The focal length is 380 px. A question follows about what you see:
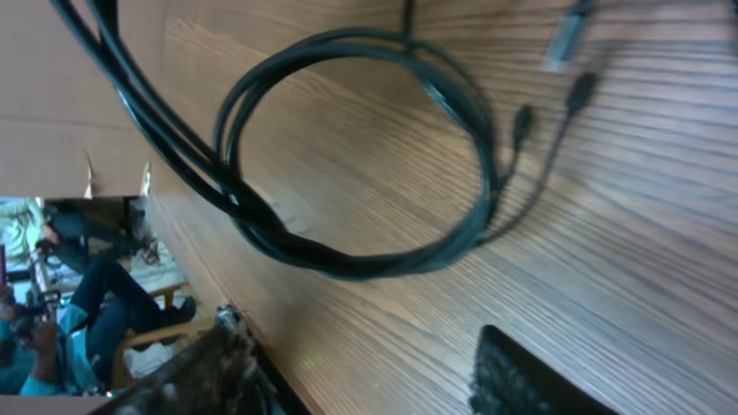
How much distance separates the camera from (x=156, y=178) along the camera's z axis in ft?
2.574

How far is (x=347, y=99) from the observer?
14.71 inches

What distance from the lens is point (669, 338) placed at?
0.207 meters

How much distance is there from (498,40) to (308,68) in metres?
0.219

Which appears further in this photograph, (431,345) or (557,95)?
(431,345)

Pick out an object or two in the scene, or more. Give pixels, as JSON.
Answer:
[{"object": "doubled ring", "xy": [345, 268]}]

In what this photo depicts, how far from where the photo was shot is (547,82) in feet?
0.802

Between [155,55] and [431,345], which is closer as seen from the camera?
[431,345]

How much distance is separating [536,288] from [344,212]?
0.196 metres

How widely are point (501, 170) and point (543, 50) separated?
83 mm

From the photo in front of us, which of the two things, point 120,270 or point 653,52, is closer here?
point 653,52

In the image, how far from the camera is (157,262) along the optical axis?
3.081m

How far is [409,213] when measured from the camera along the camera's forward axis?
1.076 feet

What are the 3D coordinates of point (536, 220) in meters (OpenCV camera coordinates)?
(0.116, 0.010, 0.253)

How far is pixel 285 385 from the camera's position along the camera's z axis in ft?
1.529

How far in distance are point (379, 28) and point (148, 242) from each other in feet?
11.138

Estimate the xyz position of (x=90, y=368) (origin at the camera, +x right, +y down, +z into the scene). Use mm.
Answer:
(-1162, 688, 1563)

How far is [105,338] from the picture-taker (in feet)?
5.395
